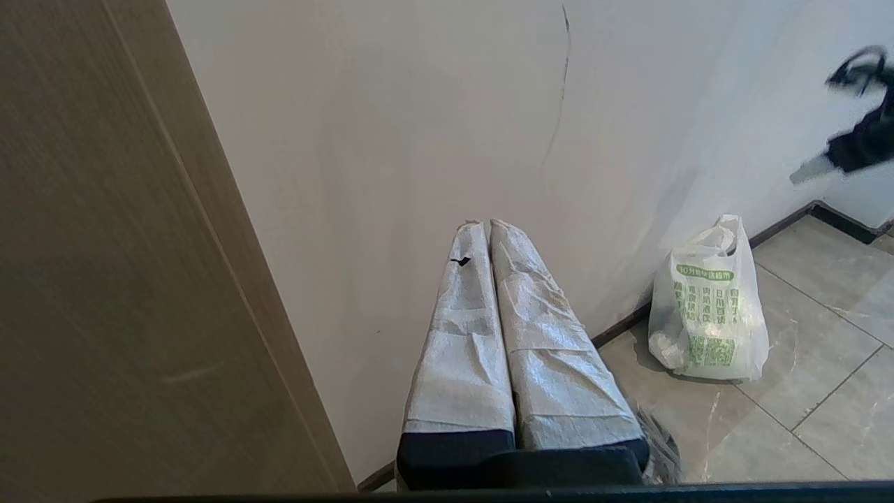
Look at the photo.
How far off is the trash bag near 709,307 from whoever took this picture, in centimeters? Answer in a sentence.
The z-distance from the camera to the trash bag near 709,307 is 97.1cm.
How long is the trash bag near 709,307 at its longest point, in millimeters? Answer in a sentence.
The physical length of the trash bag near 709,307 comes to roughly 331mm.
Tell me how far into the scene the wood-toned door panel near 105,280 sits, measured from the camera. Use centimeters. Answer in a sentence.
The wood-toned door panel near 105,280 lies at roughly 17.8cm from the camera.
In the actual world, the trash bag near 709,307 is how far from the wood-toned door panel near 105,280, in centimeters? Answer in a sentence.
The straight-line distance between the trash bag near 709,307 and the wood-toned door panel near 105,280 is 105.7cm.
